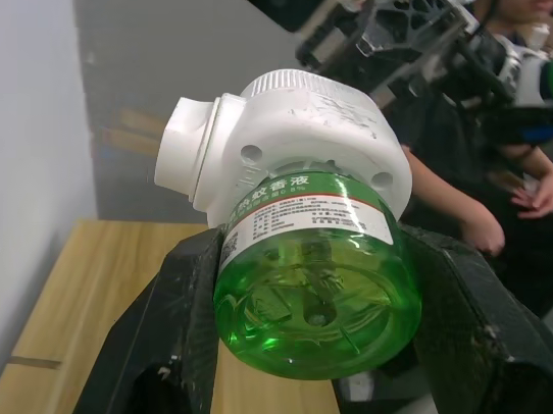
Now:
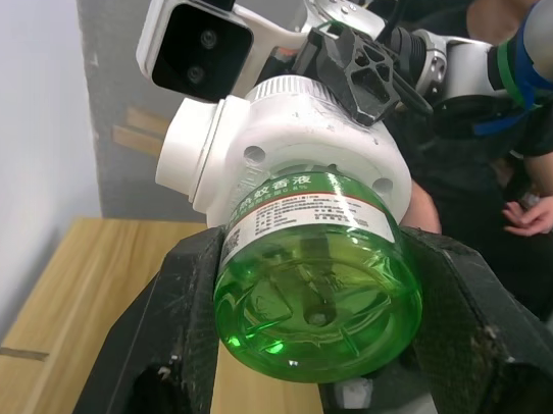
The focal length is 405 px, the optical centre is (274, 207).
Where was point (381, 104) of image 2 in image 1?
moved
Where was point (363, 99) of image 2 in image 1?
moved
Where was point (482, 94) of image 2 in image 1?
moved
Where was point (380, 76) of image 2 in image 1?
moved
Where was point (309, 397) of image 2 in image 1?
[319, 395]
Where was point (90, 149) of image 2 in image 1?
[88, 150]
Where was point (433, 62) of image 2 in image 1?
moved
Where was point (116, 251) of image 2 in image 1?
[120, 254]
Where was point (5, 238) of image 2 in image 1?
[11, 247]
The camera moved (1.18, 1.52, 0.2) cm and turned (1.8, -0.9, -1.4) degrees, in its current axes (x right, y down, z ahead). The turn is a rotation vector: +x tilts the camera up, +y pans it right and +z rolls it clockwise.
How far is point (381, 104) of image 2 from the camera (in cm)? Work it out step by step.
Match in image 1: it moved, so can't triangulate
Depth ~ 11.9 cm
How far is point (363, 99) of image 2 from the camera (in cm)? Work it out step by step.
Match in image 1: it moved, so can't triangulate
Depth ~ 11.7 cm
